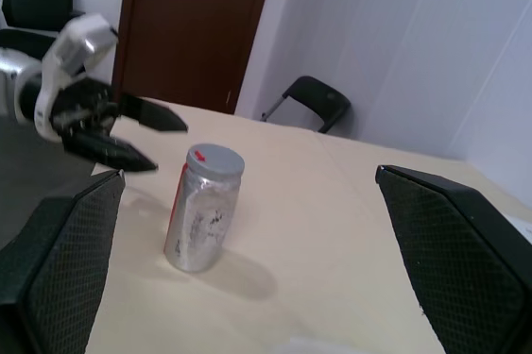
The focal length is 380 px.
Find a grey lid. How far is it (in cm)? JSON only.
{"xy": [212, 161], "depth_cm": 32.4}
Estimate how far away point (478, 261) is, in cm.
6.4
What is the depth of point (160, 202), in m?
0.44
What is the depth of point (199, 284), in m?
0.34
